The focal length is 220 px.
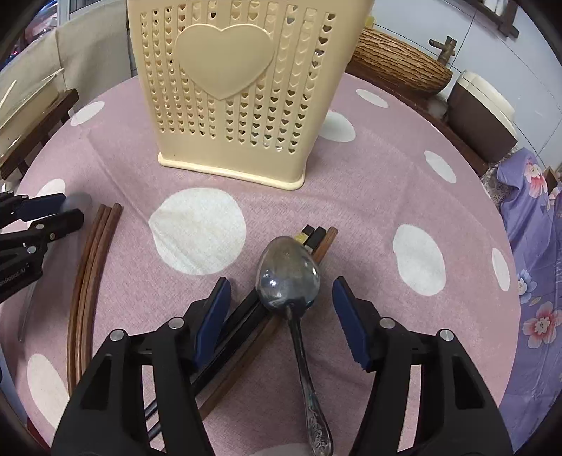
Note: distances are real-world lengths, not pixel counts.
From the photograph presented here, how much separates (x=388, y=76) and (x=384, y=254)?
0.57 metres

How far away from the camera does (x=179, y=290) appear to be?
118 millimetres

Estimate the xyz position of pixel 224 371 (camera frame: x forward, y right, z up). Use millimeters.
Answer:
(98, -32, -82)

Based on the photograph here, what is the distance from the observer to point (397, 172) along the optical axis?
0.714 ft

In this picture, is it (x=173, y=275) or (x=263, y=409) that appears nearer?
(x=263, y=409)

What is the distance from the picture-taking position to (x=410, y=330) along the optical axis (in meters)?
0.13

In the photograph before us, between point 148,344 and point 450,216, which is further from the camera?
point 450,216

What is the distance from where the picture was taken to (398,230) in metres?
0.17

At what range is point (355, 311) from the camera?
0.09 m

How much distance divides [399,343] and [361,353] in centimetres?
1.5

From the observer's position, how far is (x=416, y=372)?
10.9 cm

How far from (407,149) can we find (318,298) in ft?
0.82

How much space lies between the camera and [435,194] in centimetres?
21.5

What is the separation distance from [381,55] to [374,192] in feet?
1.65

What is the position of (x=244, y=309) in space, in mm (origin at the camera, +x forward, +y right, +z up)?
(117, -22, -48)

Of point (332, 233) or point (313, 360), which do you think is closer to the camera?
point (313, 360)

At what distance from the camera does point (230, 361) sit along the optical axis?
10.3 cm

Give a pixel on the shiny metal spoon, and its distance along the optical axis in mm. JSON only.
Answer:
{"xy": [289, 281], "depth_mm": 112}
